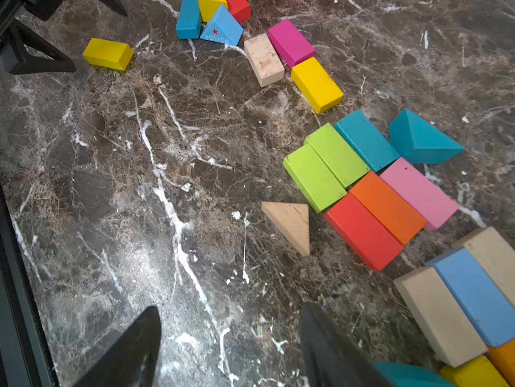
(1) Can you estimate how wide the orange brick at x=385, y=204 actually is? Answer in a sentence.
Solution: That'd be about 2.9 centimeters.
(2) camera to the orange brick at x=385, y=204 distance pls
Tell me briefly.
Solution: Somewhere near 19.3 centimeters.
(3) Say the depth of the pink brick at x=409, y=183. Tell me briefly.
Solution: Around 19.7 centimeters.
